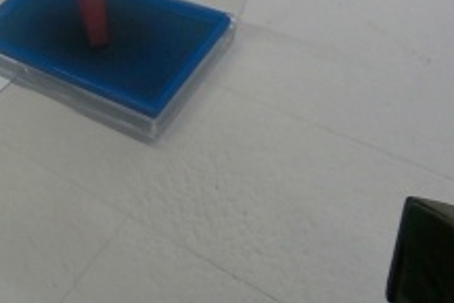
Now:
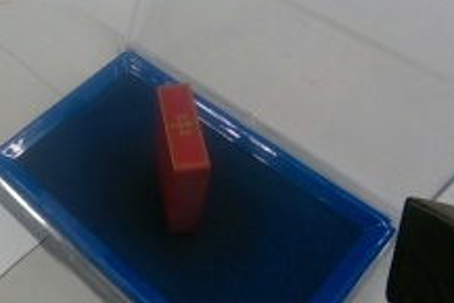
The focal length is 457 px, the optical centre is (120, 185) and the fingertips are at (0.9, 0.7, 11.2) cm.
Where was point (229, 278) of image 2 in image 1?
[132, 61]
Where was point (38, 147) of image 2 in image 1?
[1, 22]
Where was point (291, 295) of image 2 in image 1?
[170, 61]
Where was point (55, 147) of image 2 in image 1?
[12, 21]
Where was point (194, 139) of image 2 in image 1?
out of view
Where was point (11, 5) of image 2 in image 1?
out of view
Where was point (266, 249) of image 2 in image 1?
[153, 44]
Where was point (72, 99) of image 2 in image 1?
out of view
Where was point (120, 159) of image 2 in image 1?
[56, 19]
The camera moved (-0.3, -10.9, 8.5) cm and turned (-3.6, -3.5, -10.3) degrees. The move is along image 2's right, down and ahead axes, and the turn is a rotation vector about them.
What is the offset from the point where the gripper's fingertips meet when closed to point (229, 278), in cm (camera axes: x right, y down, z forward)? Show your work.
In image 1: (132, 61)
Lens distortion: small
With the camera's turn undone = (132, 61) rotated by (3.6, 3.5, 10.3) degrees = (186, 36)
Parallax in y = 36 - 278 = -242 px
Pixels from centre = 36 - 185 = -149 px
Depth = (focal length · move down - pixels from centre · move ahead) / parallax = (457 · (-10.9) - (-149) · 8.5) / (-242) = (-4981.3 - (-1266.5)) / (-242) = -3714.8 / (-242) = 15.4 cm
Right of the camera = (x - centre x) · depth / focal length = (229 - 120) · 15.4 / 457 = 3.7 cm
Down from the camera = (y - centre y) · depth / focal length = (278 - 185) · 15.4 / 457 = 3.1 cm
From the fingertips = (right, down, depth) - fingertips = (3.7, 3.1, 15.4) - (0.9, 0.7, 11.2) = (2.8, 2.4, 4.2) cm
Is that point where the fingertips would close? no
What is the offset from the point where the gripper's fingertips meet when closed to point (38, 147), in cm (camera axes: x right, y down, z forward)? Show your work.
In image 1: (1, 22)
Lens distortion: small
With the camera's turn undone = (1, 22) rotated by (3.6, 3.5, 10.3) degrees = (61, -25)
Parallax in y = -25 - 147 = -172 px
Pixels from centre = -25 - 185 = -210 px
Depth = (focal length · move down - pixels from centre · move ahead) / parallax = (457 · (-10.9) - (-210) · 8.5) / (-172) = (-4981.3 - (-1785)) / (-172) = -3196.3 / (-172) = 18.6 cm
Right of the camera = (x - centre x) · depth / focal length = (38 - 120) · 18.6 / 457 = -3.3 cm
Down from the camera = (y - centre y) · depth / focal length = (147 - 185) · 18.6 / 457 = -1.5 cm
From the fingertips = (right, down, depth) - fingertips = (-3.3, -1.5, 18.6) - (0.9, 0.7, 11.2) = (-4.2, -2.2, 7.4) cm
Is that point where the fingertips would close? no
